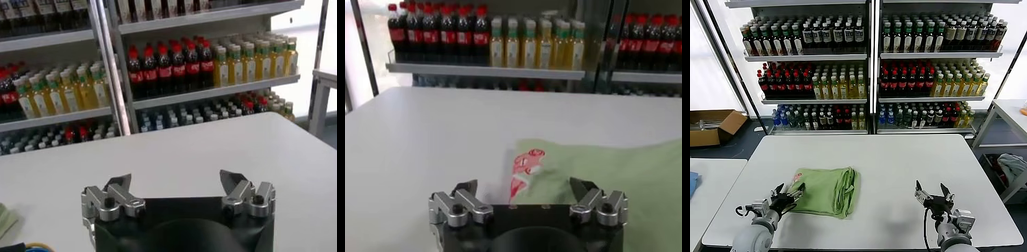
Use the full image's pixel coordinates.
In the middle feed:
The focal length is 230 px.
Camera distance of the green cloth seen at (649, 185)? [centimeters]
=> around 27 centimeters
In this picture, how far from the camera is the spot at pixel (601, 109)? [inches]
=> around 18 inches
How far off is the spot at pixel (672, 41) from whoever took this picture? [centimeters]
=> around 100 centimeters
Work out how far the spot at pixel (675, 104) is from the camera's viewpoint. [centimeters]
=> around 51 centimeters
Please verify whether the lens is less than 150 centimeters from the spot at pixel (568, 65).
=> yes
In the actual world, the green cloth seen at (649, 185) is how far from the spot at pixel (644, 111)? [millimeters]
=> around 241 millimeters
